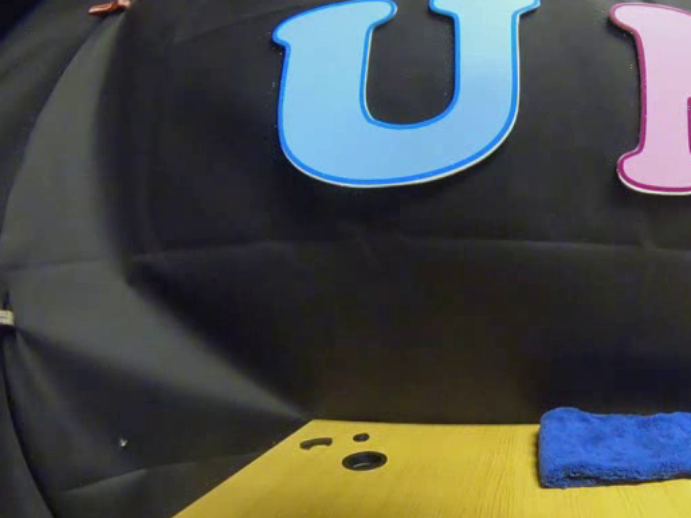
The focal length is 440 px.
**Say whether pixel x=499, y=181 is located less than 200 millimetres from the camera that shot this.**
no

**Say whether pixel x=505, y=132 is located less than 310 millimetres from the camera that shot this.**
no

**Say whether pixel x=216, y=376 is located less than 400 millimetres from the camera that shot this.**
no

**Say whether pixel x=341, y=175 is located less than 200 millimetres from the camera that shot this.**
no

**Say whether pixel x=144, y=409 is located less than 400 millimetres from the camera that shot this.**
no

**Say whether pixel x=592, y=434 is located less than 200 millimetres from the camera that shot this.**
no

